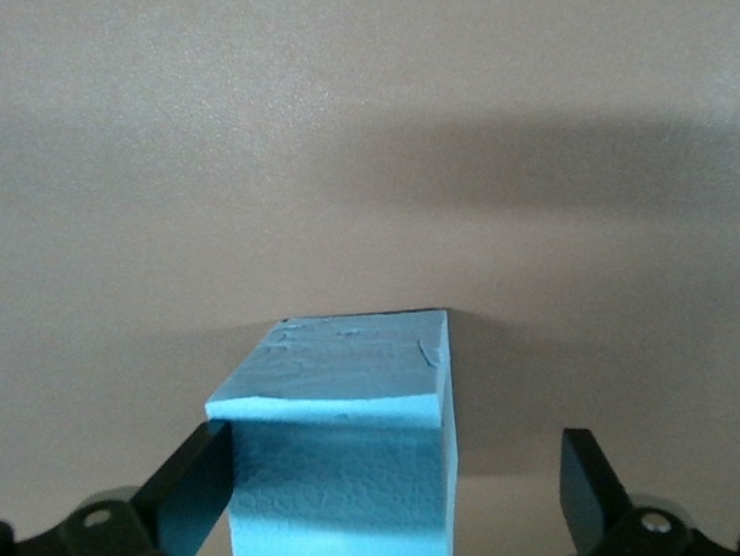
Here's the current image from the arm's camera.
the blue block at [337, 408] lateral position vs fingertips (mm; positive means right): -13
